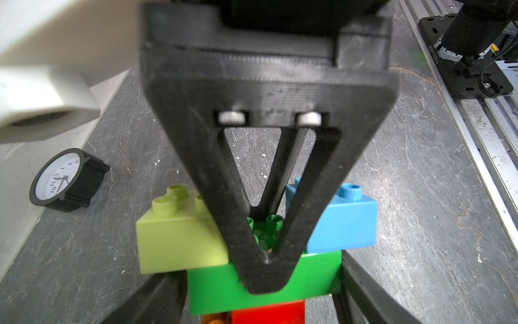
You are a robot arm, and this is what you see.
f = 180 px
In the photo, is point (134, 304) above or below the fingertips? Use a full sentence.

Point (134, 304) appears below the fingertips in the photo.

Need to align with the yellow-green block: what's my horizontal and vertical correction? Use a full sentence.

You point straight at the yellow-green block after moving 3 cm left and 3 cm up.

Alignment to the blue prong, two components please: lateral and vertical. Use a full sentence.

In the plane normal to the approach direction, the tool must move to align with the blue prong by 3 cm right and 3 cm up.

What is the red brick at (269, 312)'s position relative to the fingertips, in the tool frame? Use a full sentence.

To touch the red brick at (269, 312), the robot must shift its gripper 0 cm right, 0 cm down and 2 cm back.

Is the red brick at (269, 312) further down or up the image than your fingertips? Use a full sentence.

The red brick at (269, 312) is further down in the image.

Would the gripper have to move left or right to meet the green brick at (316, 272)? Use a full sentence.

To reach the green brick at (316, 272), the hand has to go right.

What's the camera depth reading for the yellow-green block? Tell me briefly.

The yellow-green block sits 6 cm from the camera.

